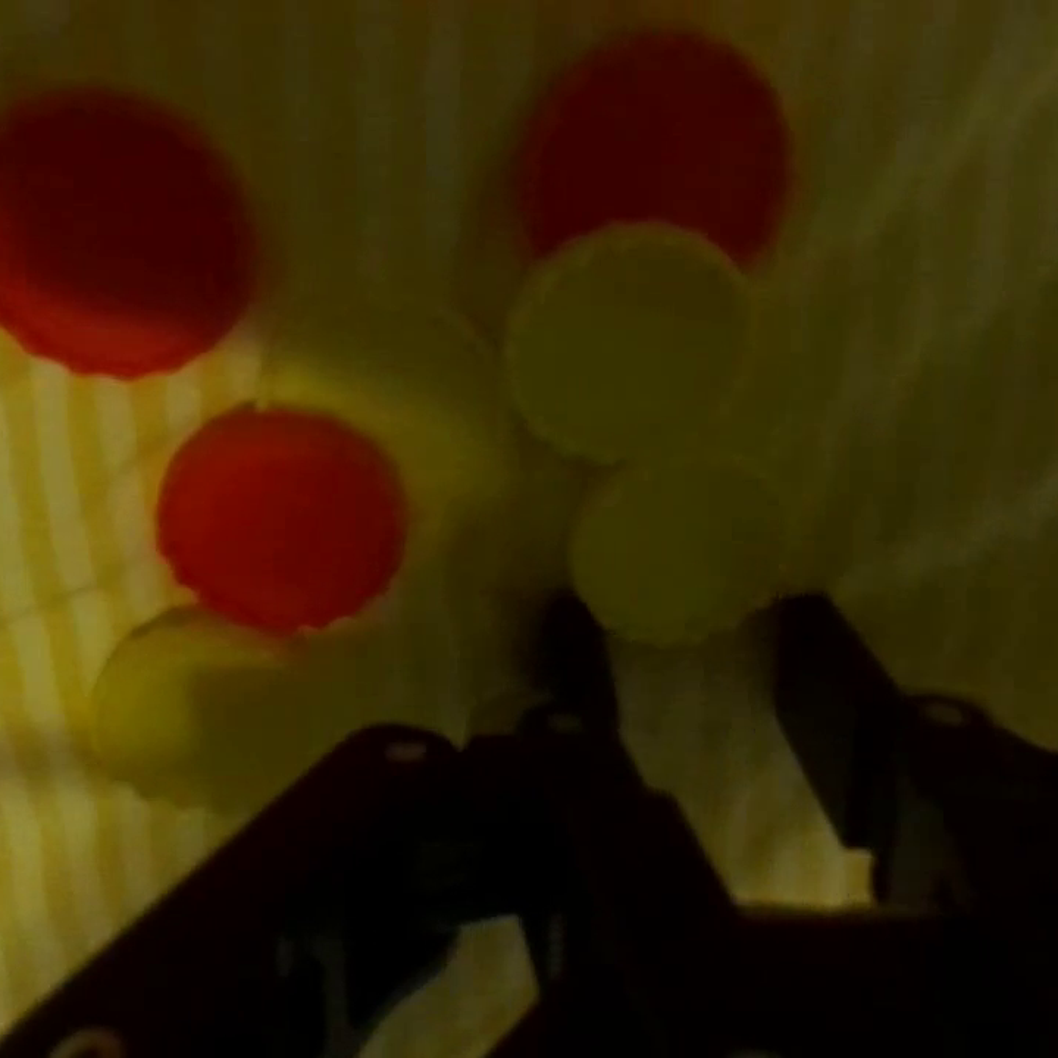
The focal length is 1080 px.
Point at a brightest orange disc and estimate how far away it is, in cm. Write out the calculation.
Pixel: (282, 517)
Edge pixels: (157, 517), (405, 526)
Apparent size = √((405 − 157)² + (526 − 517)²) = 248 px
True size ≈ 3.0 cm
Depth = focal length × true size / apparent size = 1080 × 3.0 / 248 = 13.1 cm
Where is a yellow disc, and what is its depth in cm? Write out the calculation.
Pixel: (675, 545)
Edge pixels: (567, 554), (783, 554)
Apparent size = 783 − 567 = 216 px
True size ≈ 2.9 cm
Depth = focal length × true size / apparent size = 1080 × 2.9 / 216 = 14.5 cm
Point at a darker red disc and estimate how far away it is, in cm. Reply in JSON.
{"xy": [102, 232], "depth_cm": 11.7}
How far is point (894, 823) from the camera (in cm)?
12.6
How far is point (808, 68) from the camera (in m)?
0.122
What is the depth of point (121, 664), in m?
0.140
